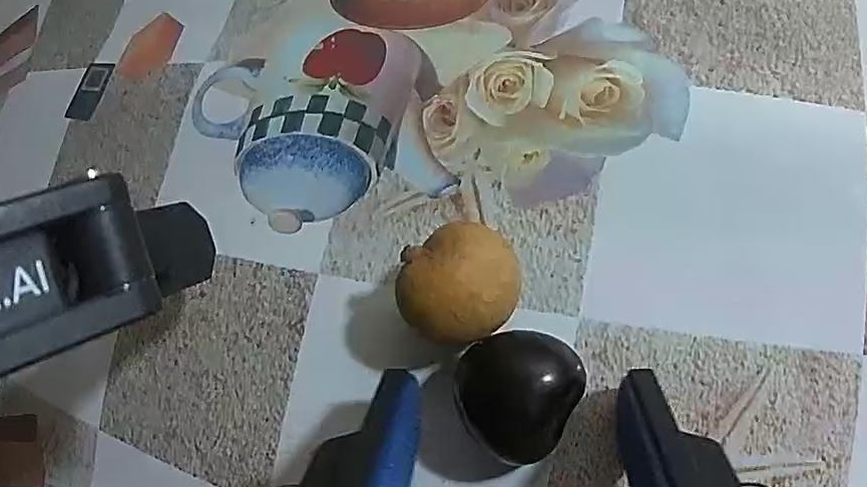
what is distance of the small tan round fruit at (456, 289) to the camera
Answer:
About 12 cm.
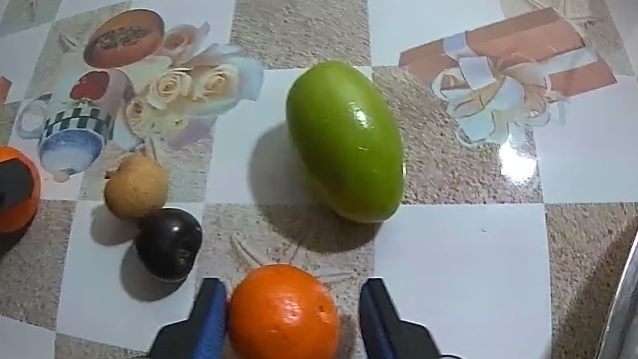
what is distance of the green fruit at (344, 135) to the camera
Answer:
About 13 cm.
